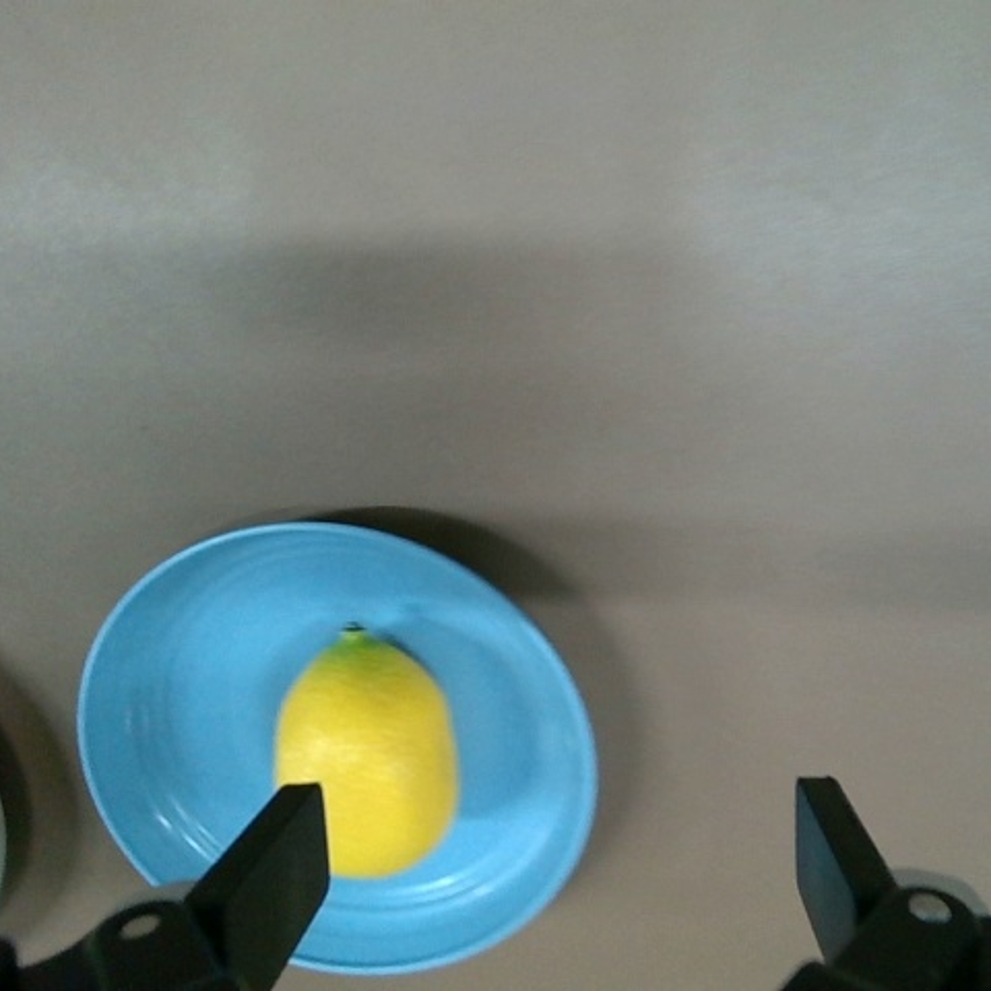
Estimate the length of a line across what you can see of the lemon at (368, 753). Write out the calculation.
Actual span ≈ 7.9 cm
Opposite edges: (311, 661), (429, 851)
Span in pixels = √((429 − 311)² + (851 − 661)²) = 224 px
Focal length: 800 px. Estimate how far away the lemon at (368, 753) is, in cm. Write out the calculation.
Depth = focal length × actual span / span in pixels = 800 × 7.9 / 224 = 28.2 cm
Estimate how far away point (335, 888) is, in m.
0.340
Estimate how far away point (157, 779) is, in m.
0.323
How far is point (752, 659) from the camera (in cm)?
31.5
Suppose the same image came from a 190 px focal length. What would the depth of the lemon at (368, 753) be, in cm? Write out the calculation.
Depth = focal length × actual span / span in pixels = 190 × 7.9 / 224 = 6.7 cm
